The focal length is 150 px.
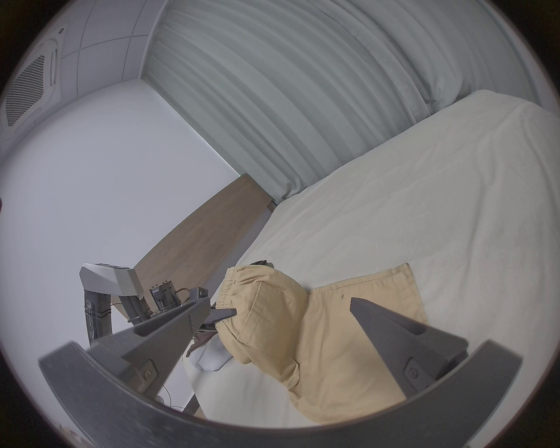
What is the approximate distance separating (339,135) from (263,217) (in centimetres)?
93.3

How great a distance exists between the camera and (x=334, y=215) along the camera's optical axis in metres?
0.594

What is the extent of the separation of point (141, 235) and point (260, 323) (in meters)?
1.053

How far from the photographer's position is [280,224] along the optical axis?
3.344 feet

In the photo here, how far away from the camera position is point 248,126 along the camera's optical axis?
1.143 meters

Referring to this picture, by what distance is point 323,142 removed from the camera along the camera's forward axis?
1.024 metres

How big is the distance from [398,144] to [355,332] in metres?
0.905

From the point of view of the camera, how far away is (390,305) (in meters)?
0.194

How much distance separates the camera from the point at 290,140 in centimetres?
112.4

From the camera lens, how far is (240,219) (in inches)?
49.21

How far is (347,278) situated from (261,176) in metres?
1.254

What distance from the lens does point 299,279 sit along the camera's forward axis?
1.495 ft

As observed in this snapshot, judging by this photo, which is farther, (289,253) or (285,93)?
(285,93)

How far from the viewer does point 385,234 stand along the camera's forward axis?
1.090ft

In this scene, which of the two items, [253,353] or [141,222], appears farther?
[141,222]

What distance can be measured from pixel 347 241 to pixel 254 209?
1062 mm

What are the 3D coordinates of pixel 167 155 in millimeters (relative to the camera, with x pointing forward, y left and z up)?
(1068, 977, 601)

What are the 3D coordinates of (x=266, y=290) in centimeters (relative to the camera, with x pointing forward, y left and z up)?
(27.7, 2.6, -12.7)

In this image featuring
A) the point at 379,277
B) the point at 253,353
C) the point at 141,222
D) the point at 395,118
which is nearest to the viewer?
the point at 253,353

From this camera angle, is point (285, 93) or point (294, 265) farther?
point (285, 93)

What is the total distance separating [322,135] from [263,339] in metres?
1.197

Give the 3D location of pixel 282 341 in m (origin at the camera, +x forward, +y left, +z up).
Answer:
(0.238, -0.005, -0.216)

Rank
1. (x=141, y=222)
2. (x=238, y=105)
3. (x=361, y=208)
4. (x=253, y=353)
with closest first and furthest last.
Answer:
1. (x=253, y=353)
2. (x=361, y=208)
3. (x=141, y=222)
4. (x=238, y=105)
